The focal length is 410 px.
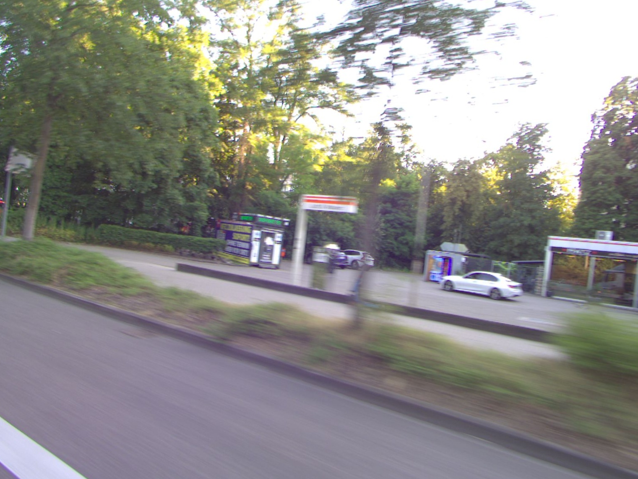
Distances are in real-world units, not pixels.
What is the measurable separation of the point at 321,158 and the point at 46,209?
23.9 metres

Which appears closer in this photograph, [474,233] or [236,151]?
[236,151]

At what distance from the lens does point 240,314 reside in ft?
21.5

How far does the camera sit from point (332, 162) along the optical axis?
19.4 ft

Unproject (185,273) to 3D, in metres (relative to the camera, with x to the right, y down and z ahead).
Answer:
(-4.68, 1.16, 14.58)

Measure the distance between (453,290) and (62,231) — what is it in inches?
947

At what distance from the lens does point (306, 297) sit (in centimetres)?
1178

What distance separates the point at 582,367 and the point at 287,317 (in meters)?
3.88

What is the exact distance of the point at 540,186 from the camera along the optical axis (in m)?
41.0

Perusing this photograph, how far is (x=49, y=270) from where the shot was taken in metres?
9.37

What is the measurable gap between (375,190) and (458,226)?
147 feet

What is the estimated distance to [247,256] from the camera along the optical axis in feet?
89.1

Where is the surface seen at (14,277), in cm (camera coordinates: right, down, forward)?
(-696, 84, 957)

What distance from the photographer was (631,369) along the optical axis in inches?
167

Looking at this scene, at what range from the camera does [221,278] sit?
13918 millimetres

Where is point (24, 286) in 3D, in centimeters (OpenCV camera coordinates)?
(-638, 97, 909)

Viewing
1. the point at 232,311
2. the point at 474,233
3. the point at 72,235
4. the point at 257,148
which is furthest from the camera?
the point at 474,233

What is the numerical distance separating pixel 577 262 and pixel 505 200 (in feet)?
56.4

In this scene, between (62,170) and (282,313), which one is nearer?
(282,313)

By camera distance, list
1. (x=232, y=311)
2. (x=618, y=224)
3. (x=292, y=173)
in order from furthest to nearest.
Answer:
1. (x=618, y=224)
2. (x=292, y=173)
3. (x=232, y=311)

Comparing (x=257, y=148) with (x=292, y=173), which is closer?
(x=257, y=148)

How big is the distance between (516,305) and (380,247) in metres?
21.7

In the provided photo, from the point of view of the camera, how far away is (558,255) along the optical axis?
2794cm
